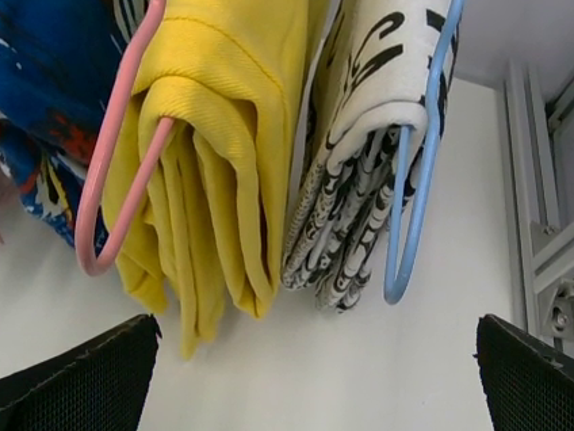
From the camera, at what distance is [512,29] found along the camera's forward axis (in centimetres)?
62.9

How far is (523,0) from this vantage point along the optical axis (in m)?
0.597

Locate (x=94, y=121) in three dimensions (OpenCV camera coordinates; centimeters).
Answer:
(-8.7, -4.2, 25.0)

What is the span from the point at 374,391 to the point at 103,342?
1.193 ft

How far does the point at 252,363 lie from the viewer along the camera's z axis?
1.446 ft

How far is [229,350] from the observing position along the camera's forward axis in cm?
44.5

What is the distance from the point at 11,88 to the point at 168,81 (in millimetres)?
62

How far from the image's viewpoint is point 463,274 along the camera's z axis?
51.8 centimetres

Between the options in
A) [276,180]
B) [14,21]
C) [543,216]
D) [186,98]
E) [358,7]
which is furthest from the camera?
[543,216]

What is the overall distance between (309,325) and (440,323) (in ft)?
0.413

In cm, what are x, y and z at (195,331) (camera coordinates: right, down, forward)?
(-6.5, 8.4, 38.4)

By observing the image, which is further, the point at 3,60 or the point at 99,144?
the point at 3,60

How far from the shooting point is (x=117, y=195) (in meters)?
0.254

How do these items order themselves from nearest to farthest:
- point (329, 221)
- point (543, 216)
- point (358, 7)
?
1. point (358, 7)
2. point (329, 221)
3. point (543, 216)

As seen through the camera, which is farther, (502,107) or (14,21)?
(502,107)

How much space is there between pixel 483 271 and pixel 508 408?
1.404 feet

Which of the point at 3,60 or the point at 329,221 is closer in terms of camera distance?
the point at 3,60

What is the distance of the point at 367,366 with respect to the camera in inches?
17.84

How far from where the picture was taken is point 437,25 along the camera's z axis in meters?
0.230

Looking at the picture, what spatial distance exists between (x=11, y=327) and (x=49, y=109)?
11.11 inches

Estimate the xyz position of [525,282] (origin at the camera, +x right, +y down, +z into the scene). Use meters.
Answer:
(0.231, 0.064, 0.493)

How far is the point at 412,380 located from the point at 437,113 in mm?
309

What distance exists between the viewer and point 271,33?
0.750 feet
